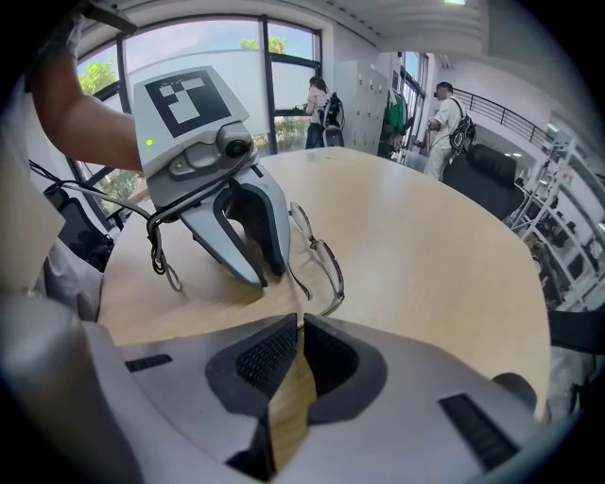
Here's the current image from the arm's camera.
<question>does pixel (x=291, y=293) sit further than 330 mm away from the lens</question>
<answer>no</answer>
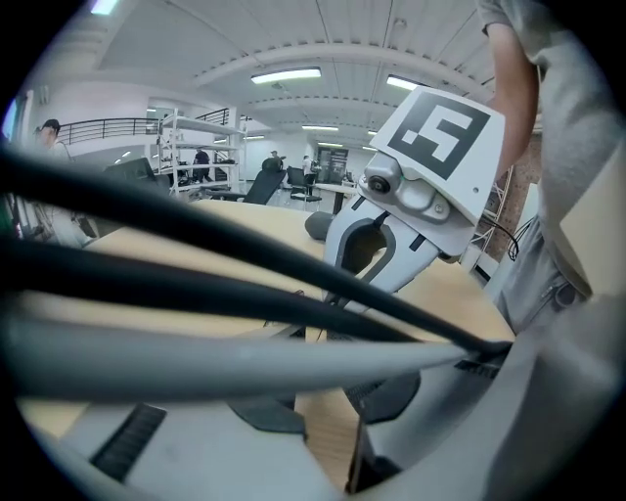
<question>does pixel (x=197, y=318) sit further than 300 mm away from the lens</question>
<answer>no</answer>
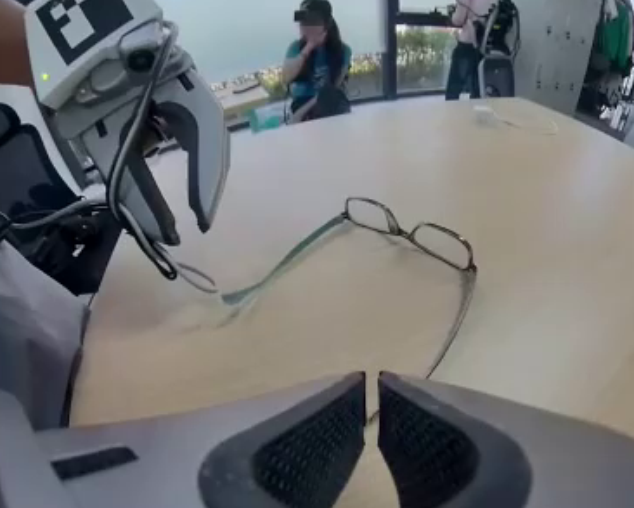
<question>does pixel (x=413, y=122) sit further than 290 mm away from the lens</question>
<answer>yes</answer>
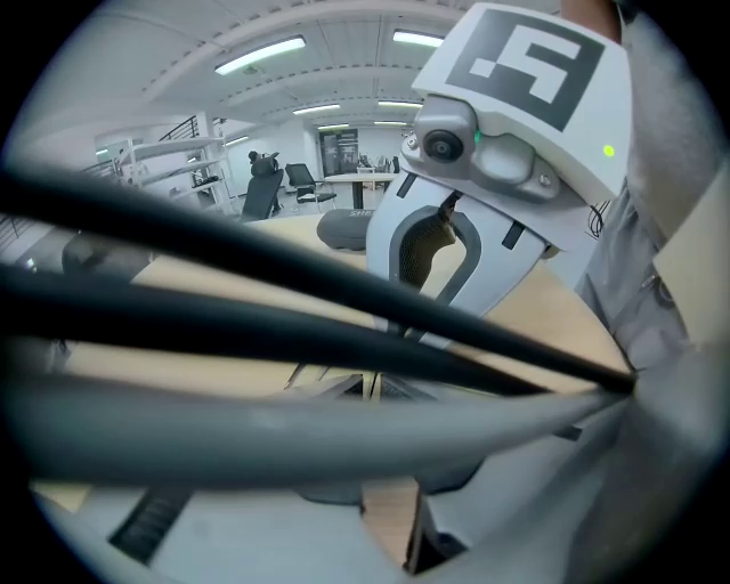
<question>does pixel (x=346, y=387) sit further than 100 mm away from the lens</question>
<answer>no</answer>
